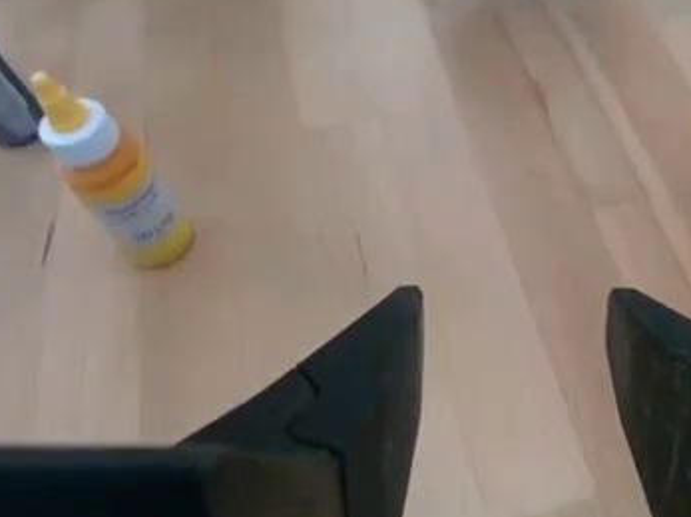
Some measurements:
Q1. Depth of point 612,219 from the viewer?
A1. Approx. 321 mm

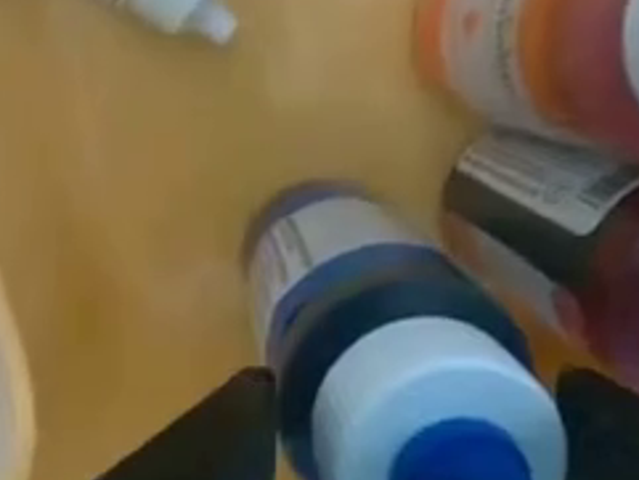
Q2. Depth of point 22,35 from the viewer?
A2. Approx. 163 mm

